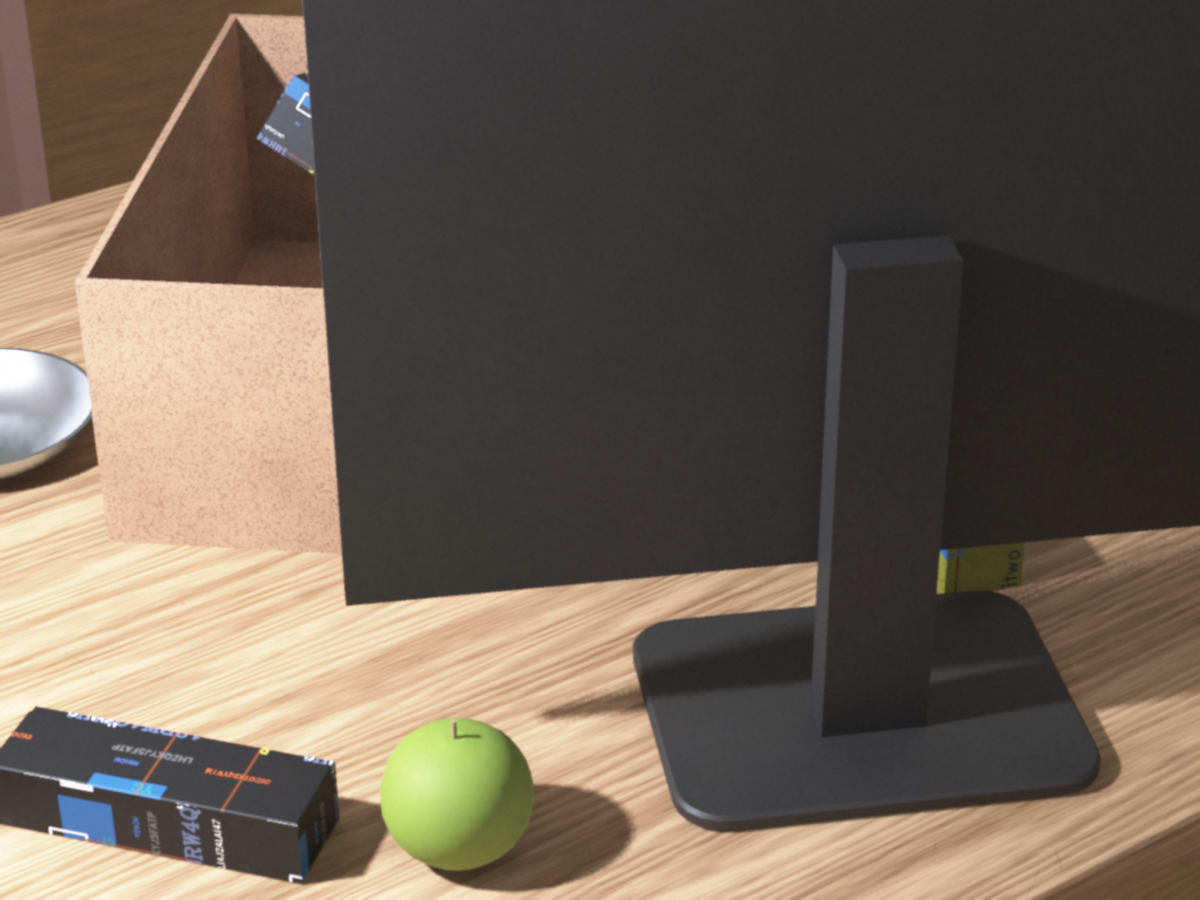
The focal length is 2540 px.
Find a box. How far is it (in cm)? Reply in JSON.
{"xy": [168, 793], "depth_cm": 121.9}
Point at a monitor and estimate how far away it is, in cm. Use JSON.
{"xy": [768, 348], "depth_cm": 120.1}
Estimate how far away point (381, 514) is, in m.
1.216
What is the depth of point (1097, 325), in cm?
122.3
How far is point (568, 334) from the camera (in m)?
1.180
